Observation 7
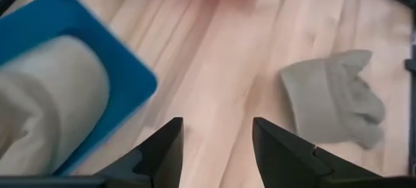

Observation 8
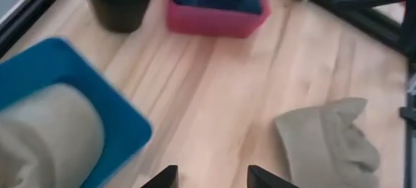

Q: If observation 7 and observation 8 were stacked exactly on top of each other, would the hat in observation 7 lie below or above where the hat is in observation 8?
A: Above
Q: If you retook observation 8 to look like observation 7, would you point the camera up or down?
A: Down
